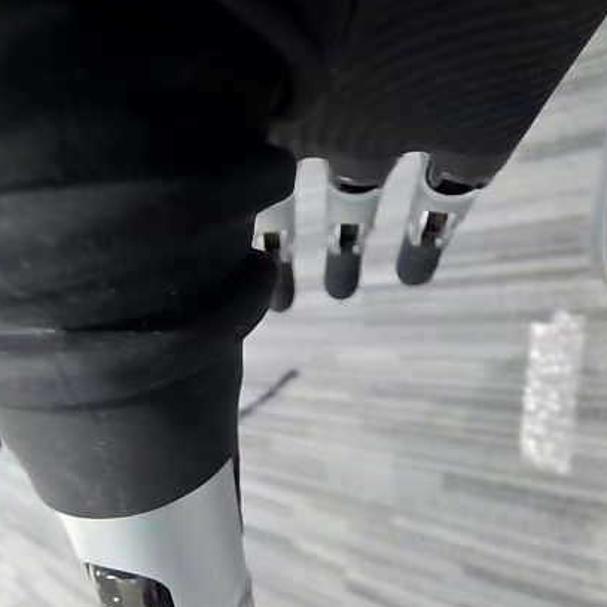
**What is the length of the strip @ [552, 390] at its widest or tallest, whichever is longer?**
20.8 cm.

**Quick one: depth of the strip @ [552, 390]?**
57.7 cm.

